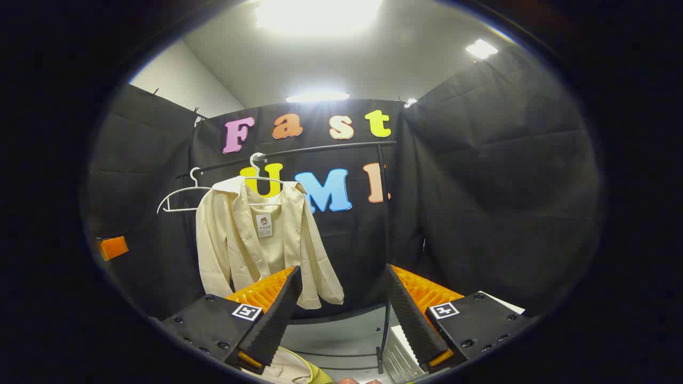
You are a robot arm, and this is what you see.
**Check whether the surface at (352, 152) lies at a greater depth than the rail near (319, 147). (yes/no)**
yes

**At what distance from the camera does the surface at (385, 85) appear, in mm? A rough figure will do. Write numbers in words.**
two thousand three hundred millimetres

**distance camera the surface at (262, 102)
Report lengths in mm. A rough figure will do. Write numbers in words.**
two thousand five hundred ninety-five millimetres

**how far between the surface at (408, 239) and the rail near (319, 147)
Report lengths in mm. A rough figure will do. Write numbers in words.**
nine hundred eighty-seven millimetres

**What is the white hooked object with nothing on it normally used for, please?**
Hanging up clothes

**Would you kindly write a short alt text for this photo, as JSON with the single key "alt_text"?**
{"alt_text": "Fisheye view past two orange and black gripper jaws towards a cream jacket hanging on a rack, with colourful letters on a black curtain behind it."}

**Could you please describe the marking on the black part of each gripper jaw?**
Each one has a small square black-and-white marker on it.

